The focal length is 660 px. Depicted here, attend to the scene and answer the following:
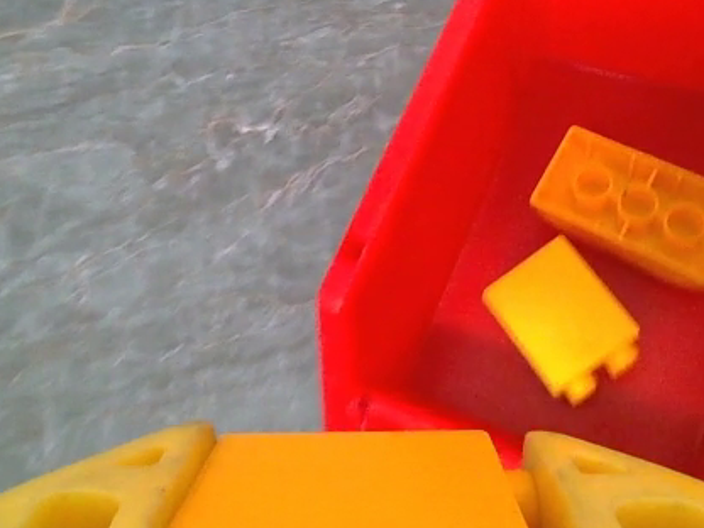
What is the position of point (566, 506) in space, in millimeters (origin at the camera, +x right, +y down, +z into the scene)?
(22, 25, 68)

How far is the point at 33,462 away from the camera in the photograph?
29.3cm

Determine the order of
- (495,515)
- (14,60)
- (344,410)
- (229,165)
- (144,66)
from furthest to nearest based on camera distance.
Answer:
(14,60)
(144,66)
(229,165)
(344,410)
(495,515)

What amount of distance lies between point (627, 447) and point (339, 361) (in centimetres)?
10.1

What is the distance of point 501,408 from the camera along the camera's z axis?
0.233m

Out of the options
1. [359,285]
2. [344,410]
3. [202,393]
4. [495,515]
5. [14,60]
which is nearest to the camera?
[495,515]

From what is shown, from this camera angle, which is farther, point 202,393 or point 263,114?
point 263,114

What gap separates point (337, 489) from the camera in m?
0.072

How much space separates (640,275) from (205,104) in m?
0.208

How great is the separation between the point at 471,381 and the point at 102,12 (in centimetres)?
27.8

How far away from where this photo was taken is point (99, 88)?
0.340m

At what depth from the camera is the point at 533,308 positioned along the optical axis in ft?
0.678

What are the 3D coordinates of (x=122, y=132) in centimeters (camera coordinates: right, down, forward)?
(-11.3, -6.5, 32.7)

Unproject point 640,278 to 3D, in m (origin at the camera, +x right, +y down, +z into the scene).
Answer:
(0.101, 0.005, 0.228)

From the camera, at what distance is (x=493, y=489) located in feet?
0.241

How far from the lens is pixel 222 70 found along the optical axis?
31.7cm

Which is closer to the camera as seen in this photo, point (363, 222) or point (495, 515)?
point (495, 515)

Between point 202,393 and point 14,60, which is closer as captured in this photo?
point 202,393

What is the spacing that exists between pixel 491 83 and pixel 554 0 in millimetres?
38

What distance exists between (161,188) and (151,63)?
7.2 cm

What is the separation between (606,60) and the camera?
241mm

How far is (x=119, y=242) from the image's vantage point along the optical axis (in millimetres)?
309

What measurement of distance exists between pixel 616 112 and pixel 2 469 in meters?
0.296
